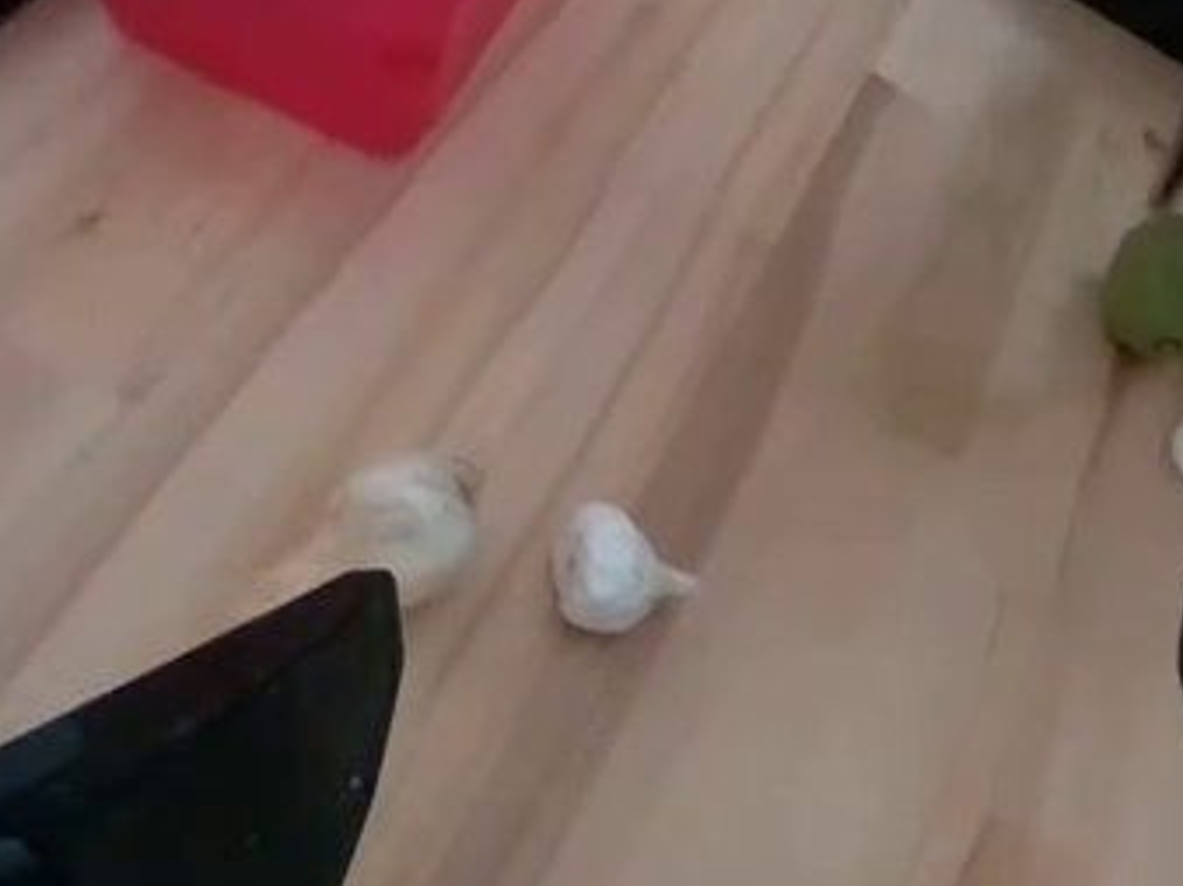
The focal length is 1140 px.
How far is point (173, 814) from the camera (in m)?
0.068
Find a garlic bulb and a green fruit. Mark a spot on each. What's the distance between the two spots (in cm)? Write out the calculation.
Garlic bulb: pixel (610, 572), depth ≈ 31.0 cm
Green fruit: pixel (1170, 281), depth ≈ 41.1 cm
Gap across the image ≈ 21.6 cm
Depth gap = 41.1 - 31.0 = 10.1 cm
Total distance = √(gap across the image² + depth gap²) = √(21.6² + 10.1²) = 23.8 cm
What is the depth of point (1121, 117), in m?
0.502
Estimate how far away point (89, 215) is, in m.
0.337
